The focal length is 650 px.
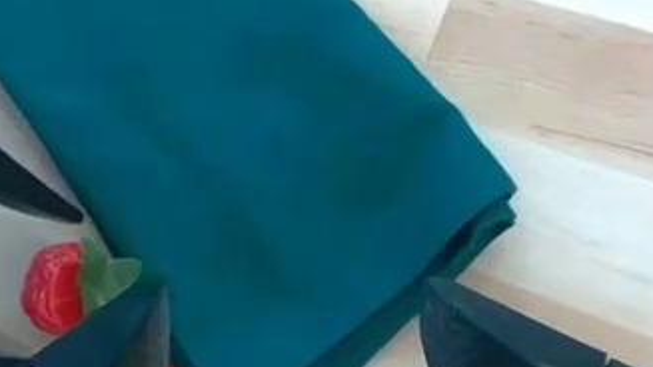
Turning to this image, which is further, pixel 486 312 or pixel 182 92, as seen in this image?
pixel 182 92

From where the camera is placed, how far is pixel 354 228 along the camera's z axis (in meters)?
0.205

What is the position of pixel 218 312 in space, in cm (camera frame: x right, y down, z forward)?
(-3.5, 4.1, 20.6)

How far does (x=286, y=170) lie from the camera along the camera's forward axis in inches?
8.41

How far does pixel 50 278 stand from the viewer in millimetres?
202

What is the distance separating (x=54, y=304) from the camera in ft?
0.660

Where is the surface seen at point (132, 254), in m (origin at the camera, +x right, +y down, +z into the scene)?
(-0.066, 0.024, 0.214)

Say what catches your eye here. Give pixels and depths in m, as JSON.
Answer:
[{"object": "cloth", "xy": [236, 118], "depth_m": 0.220}]

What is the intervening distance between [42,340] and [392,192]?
0.139 metres

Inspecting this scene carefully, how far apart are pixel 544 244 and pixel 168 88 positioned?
0.438ft

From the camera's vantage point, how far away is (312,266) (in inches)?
8.07

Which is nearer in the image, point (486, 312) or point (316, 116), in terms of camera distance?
point (486, 312)

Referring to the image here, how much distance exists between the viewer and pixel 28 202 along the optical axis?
20.5 cm

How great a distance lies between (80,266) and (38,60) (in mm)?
83

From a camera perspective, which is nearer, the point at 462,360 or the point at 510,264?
the point at 462,360

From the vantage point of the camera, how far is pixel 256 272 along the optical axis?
0.208 m

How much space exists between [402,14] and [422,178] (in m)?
0.060

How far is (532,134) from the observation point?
21.2 cm
